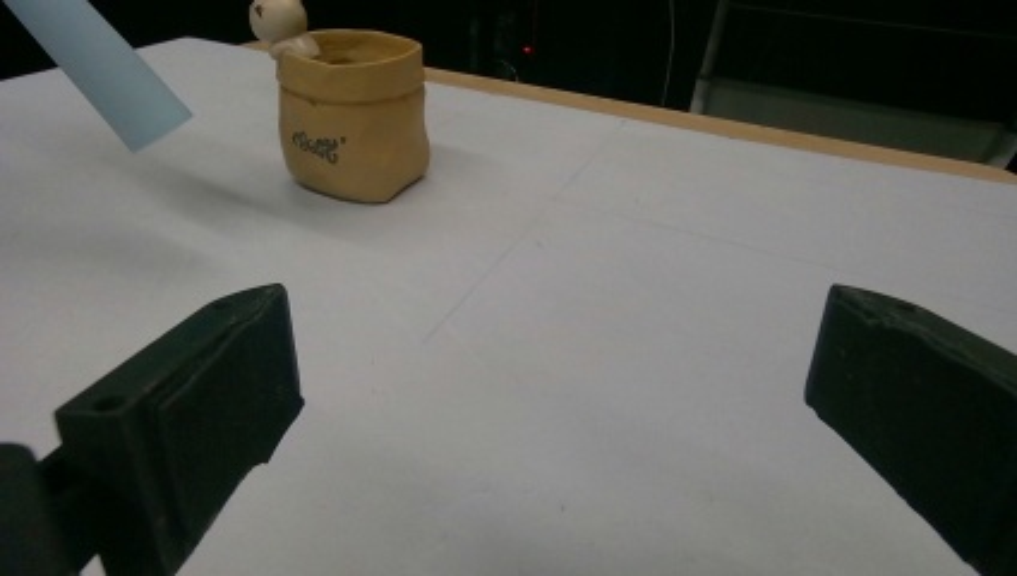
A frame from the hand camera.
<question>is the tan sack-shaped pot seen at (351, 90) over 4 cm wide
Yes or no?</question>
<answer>yes</answer>
